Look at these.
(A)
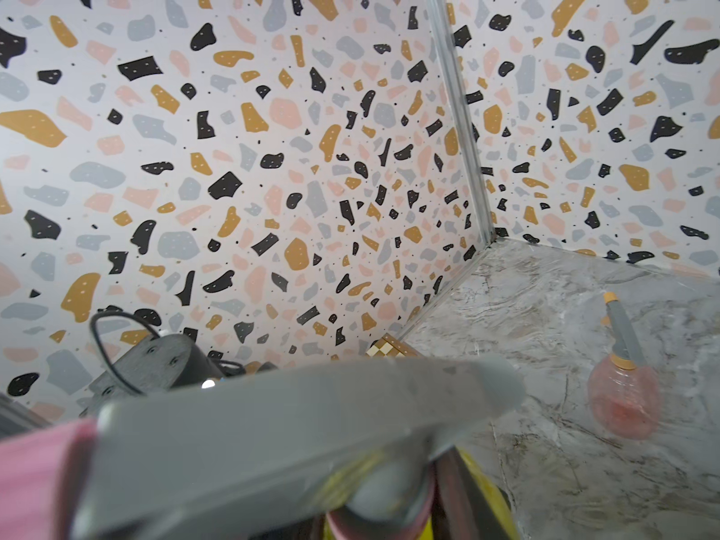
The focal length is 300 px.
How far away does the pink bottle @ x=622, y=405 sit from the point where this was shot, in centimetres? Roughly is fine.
40 cm
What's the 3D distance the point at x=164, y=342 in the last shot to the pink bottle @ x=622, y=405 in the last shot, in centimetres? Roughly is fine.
54 cm
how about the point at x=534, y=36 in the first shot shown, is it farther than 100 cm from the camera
No
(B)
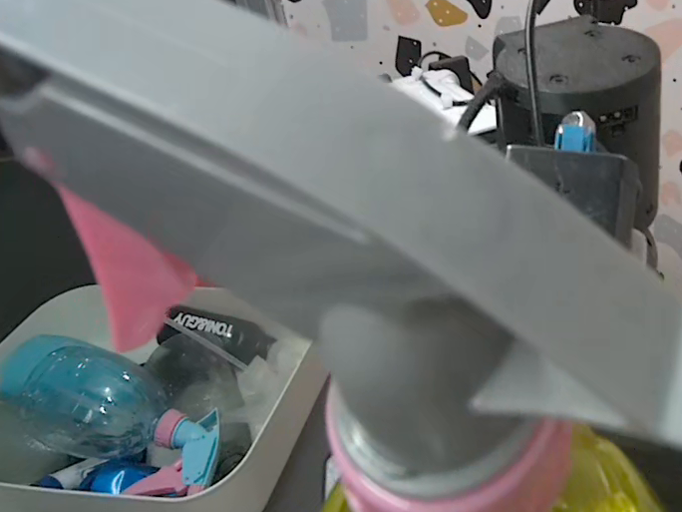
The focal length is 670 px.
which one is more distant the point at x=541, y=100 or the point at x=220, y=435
The point at x=220, y=435
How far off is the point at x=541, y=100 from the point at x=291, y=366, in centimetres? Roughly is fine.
60 cm
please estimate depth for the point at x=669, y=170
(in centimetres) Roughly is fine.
65 cm
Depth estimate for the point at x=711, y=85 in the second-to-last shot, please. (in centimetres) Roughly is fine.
42 cm
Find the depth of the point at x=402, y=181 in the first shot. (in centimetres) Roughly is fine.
76 cm
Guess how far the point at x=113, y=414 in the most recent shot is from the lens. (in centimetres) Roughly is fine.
71 cm
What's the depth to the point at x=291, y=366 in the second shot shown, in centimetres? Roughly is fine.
77 cm
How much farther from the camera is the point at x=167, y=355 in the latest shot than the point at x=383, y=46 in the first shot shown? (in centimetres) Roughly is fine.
13 cm
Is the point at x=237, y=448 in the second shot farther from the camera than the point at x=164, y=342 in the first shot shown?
Yes
